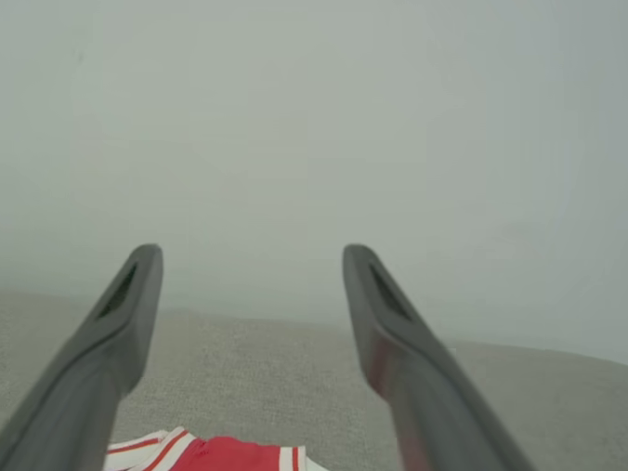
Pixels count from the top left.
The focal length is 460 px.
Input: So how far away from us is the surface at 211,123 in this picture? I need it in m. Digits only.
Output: 0.556
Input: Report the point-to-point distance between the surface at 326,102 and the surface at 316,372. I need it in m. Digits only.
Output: 0.317
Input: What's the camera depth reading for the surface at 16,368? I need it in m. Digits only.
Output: 0.337
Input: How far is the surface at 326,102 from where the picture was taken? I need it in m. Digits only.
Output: 0.546
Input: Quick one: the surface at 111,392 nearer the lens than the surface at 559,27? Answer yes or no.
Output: Yes
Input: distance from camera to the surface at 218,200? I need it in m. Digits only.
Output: 0.587
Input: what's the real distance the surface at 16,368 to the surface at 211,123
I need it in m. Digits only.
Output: 0.351
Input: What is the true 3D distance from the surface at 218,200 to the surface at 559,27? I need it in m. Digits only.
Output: 0.430
